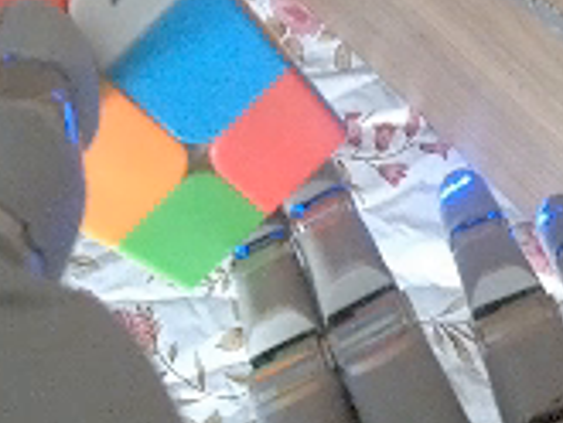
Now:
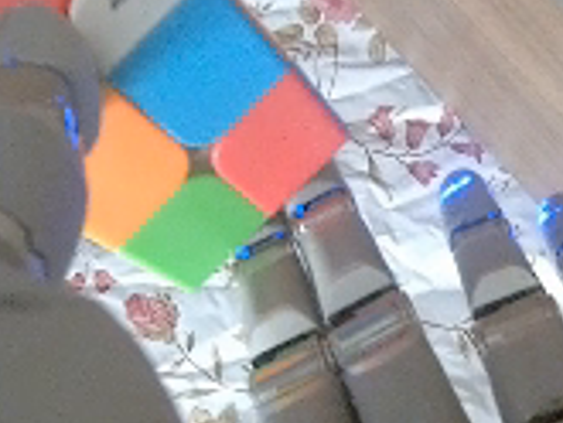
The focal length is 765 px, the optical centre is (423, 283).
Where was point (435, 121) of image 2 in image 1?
[401, 123]
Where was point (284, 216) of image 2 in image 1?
moved
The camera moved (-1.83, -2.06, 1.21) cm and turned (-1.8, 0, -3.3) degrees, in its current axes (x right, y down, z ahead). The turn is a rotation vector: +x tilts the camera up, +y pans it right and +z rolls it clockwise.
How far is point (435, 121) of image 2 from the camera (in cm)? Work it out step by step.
Same point in image 1: (401, 123)
Lens distortion: small, but non-square pixels can throw off triangulation
Depth ~ 57.8 cm
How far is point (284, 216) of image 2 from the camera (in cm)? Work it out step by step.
Same point in image 1: it moved, so can't triangulate
Depth ~ 16.9 cm
